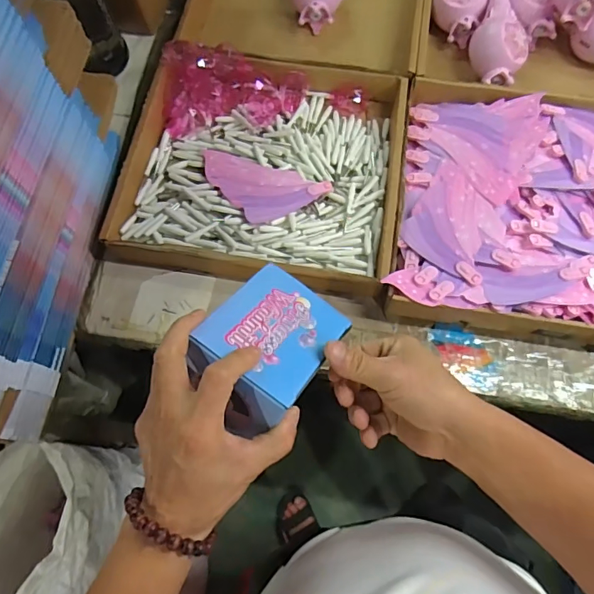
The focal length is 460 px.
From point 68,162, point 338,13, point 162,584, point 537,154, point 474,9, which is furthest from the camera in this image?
point 338,13

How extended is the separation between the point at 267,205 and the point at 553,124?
419mm

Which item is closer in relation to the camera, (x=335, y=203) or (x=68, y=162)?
(x=68, y=162)

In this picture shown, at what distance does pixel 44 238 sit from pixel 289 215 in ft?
1.004

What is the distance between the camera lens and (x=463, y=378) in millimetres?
588

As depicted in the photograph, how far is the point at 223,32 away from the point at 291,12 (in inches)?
4.73

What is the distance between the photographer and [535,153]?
62.4cm

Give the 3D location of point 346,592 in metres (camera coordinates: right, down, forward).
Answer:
(0.032, 0.194, 0.301)

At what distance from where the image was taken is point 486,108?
0.680 meters

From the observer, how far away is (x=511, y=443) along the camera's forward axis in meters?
0.305

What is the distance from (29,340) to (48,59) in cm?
31.8

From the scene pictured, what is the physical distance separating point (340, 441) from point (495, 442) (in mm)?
989

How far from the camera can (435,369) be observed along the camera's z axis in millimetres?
336

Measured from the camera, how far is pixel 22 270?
50.4 cm

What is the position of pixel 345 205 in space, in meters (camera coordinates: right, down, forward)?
(0.068, -0.129, 0.645)

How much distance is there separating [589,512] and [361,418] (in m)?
0.149

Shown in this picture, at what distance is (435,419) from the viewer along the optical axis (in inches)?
12.65

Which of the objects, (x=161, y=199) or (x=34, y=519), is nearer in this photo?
(x=161, y=199)

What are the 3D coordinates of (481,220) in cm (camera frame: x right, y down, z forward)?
(24.3, -10.1, 60.1)

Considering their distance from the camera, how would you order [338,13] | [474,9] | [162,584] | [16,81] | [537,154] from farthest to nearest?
[338,13]
[474,9]
[537,154]
[16,81]
[162,584]

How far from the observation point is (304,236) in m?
0.637

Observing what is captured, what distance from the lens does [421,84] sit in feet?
2.278

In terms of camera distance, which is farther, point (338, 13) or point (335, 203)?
point (338, 13)
